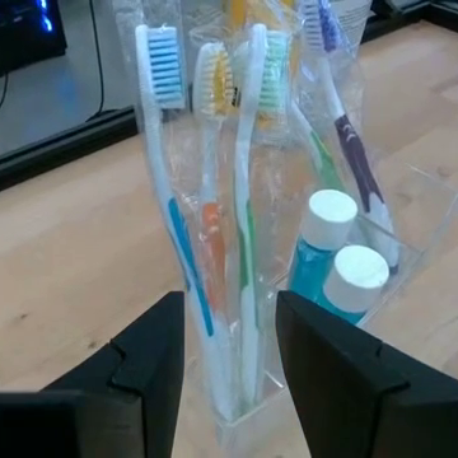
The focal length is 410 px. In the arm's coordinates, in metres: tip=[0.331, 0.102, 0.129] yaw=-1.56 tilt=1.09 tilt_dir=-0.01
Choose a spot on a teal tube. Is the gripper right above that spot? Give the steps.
Teal tube: at (339, 260)
Spot straight below the gripper: (198, 448)
Offset right in the image: about 0.053 m
Offset up in the image: about 0.046 m
Image right, in the arm's axes = (cos(yaw), sin(yaw)) = (cos(-1.56), sin(-1.56)) = (0.011, -1.000)
Image up, in the arm's axes = (-sin(yaw), cos(yaw)) = (1.000, 0.011)
Move = offset right * image right + offset up * image up = 0.053 * (0.011, -1.000) + 0.046 * (1.000, 0.011) = (0.047, -0.052) m
New position = tip + move = (0.331, 0.102) + (0.047, -0.052) = (0.378, 0.050) m
Distance to move = sqrt(0.047^2 + (-0.052)^2) = 0.070 m
Lined up (within 0.02 m)? 0.070 >= 0.02, so no
